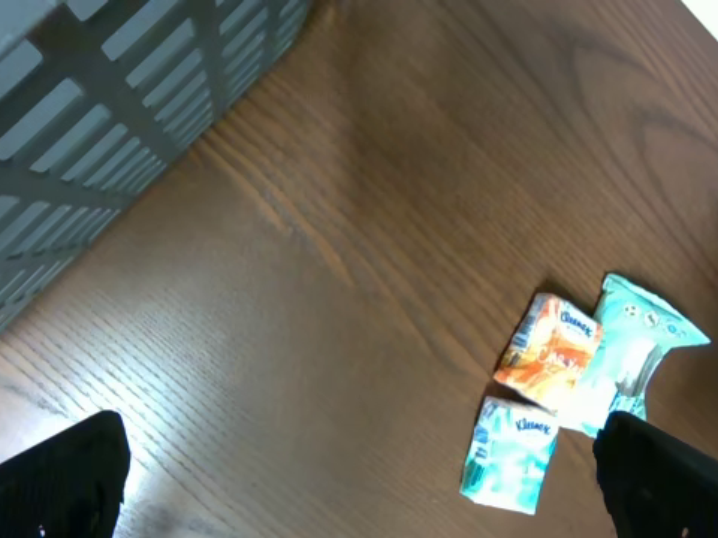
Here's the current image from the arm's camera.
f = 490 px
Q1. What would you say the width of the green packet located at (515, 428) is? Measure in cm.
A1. 5.4 centimeters

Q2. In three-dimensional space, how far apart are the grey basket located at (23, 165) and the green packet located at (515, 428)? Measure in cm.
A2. 32.3 centimeters

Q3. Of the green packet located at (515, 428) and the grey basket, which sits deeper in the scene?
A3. The green packet

